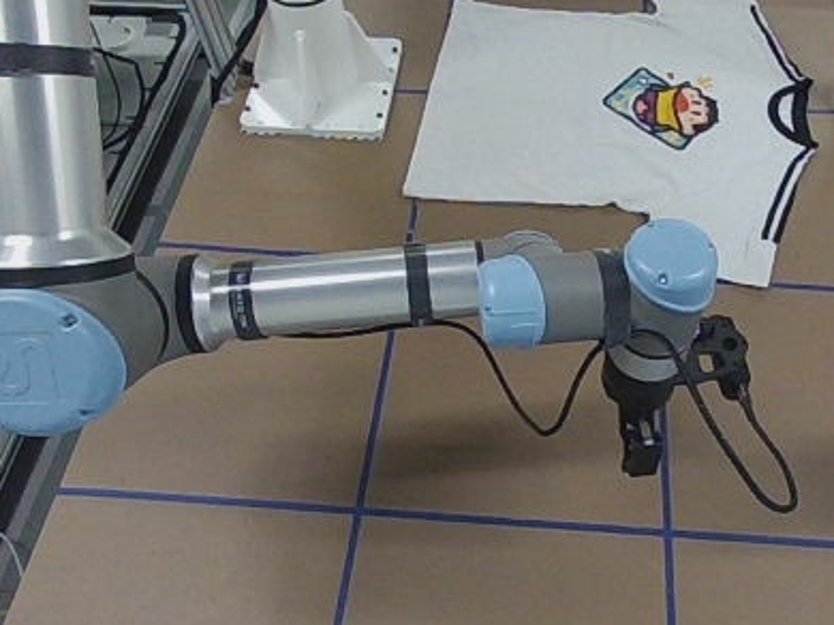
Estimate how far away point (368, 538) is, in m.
1.00
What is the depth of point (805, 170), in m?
1.37
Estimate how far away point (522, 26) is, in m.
1.60
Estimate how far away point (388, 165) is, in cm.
138.2
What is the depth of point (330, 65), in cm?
137.7
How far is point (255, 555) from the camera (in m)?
0.99
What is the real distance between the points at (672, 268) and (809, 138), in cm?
93.0
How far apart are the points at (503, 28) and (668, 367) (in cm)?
107.1
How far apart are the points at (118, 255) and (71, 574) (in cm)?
58.6
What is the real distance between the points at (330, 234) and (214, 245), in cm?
18.4
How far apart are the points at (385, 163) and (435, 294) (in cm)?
69.0
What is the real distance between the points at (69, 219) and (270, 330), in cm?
21.3
